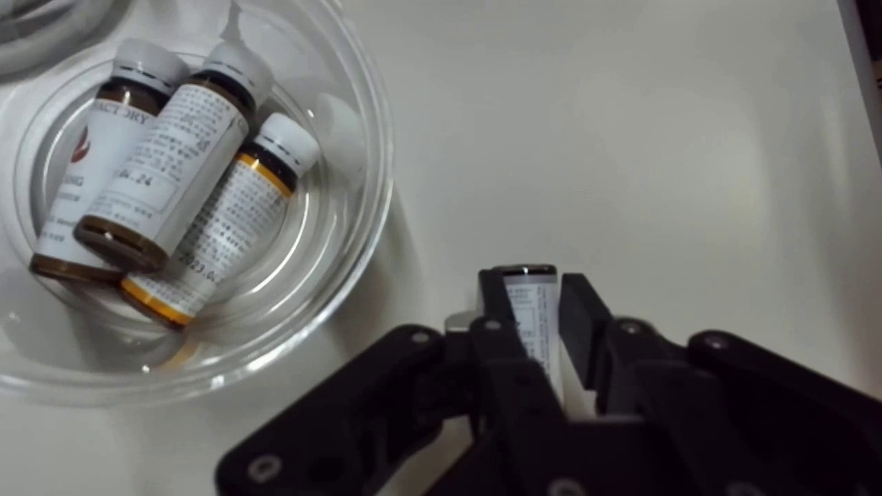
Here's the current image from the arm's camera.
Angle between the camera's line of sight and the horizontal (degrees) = 71
